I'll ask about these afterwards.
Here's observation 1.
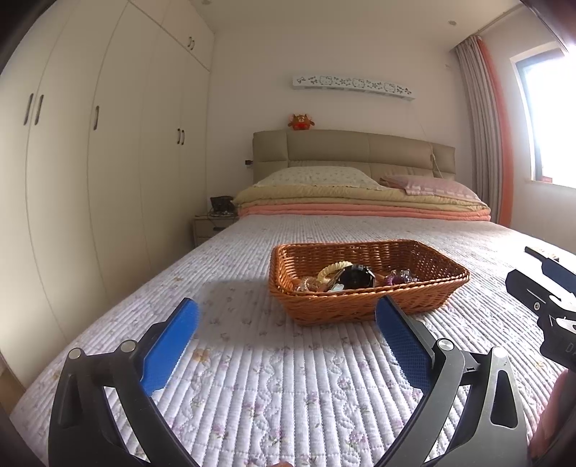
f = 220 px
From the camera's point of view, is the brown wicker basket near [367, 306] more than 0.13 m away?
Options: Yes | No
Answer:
Yes
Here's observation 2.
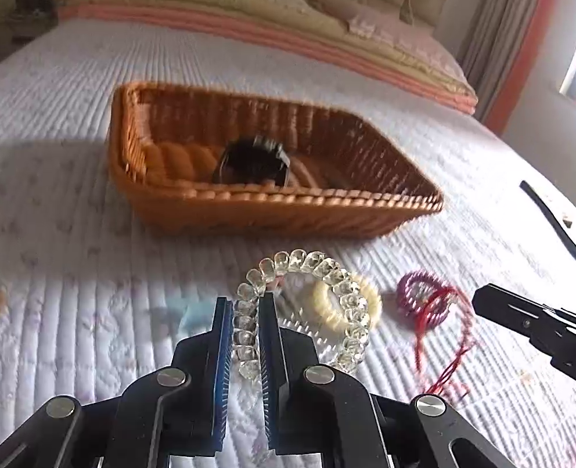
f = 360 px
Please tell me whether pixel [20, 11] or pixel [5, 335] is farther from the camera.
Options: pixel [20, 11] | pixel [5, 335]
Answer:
pixel [20, 11]
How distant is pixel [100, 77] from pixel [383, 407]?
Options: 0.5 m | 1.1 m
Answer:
0.5 m
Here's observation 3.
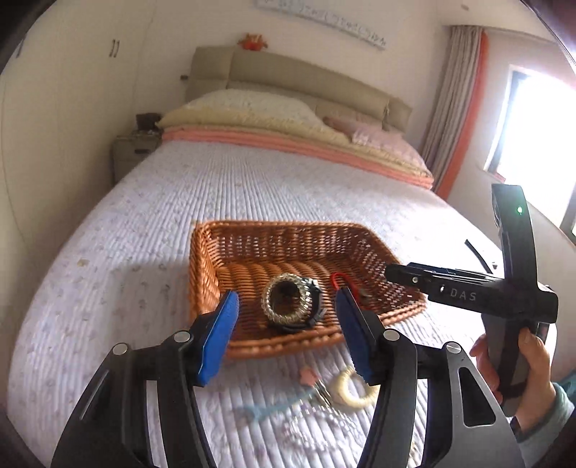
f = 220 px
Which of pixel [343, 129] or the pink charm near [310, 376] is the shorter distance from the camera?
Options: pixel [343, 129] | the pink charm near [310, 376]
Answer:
the pink charm near [310, 376]
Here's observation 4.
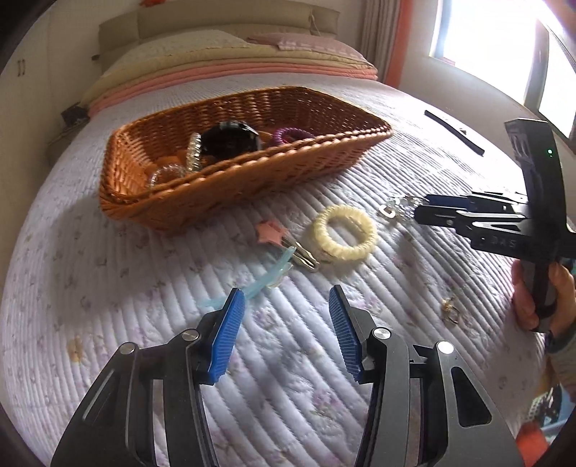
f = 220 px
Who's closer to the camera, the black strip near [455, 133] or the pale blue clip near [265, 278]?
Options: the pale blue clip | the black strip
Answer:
the pale blue clip
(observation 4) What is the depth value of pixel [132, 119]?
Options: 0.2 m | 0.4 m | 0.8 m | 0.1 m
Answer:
0.4 m
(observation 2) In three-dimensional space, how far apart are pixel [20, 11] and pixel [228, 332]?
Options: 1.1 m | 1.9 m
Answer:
1.9 m
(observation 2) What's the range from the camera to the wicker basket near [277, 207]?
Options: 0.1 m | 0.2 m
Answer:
0.2 m
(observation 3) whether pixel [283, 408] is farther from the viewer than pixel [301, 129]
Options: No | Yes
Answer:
No
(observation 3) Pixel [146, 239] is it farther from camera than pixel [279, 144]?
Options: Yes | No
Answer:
No
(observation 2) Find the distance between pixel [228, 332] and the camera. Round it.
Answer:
0.1 m
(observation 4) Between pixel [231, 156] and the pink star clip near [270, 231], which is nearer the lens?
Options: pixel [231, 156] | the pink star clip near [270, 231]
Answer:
the pink star clip near [270, 231]
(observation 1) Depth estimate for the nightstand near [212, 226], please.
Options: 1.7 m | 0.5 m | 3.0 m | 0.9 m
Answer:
1.7 m
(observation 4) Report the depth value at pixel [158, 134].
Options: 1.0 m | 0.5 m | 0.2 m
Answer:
0.2 m
